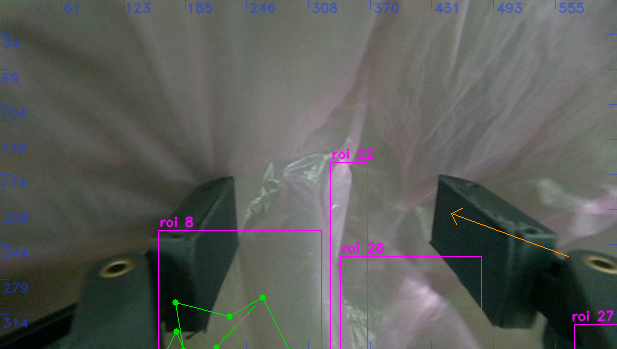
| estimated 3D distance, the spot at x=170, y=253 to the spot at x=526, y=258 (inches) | 3 |
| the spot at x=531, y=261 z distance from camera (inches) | 3 |
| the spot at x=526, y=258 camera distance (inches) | 3 |
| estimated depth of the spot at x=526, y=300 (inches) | 3 |
